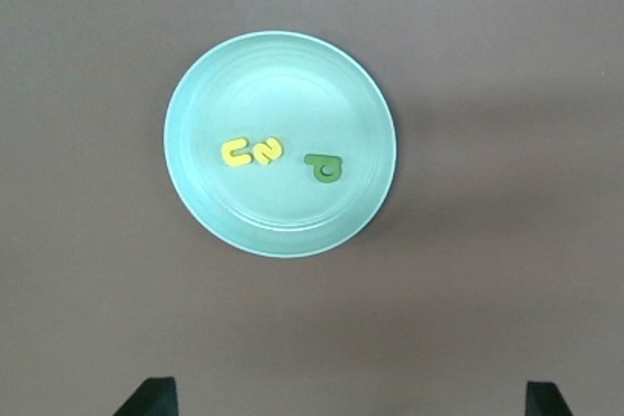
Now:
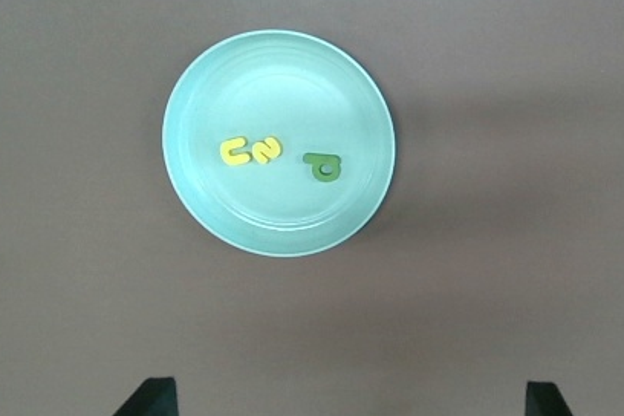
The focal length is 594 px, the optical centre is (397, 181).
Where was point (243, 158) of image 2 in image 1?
[245, 159]
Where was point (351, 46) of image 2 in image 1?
[352, 47]
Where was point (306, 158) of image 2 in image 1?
[307, 159]
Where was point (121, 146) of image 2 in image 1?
[123, 146]
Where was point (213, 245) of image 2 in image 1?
[214, 246]
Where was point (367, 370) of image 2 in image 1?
[368, 371]
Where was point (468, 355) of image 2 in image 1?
[469, 356]
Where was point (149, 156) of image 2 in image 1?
[150, 157]
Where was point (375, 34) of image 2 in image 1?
[376, 35]
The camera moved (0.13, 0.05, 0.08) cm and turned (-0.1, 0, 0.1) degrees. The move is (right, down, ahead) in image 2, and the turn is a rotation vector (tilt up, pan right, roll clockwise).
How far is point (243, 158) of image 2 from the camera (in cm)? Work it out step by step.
Same point in image 1: (245, 159)
Lens distortion: small
With the camera's turn undone = (245, 159) rotated by (0.1, 0, -0.1) degrees = (245, 158)
Parallax in x = 245 − 243 = 2 px, too small to triangulate
Depth by eye ≈ 52.5 cm
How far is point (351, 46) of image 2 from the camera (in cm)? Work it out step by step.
Same point in image 1: (352, 47)
Lens distortion: small
With the camera's turn undone = (352, 47) rotated by (0.1, 0, -0.1) degrees = (352, 46)
Parallax in x = 352 − 351 = 1 px, too small to triangulate
Depth by eye ≈ 50.9 cm
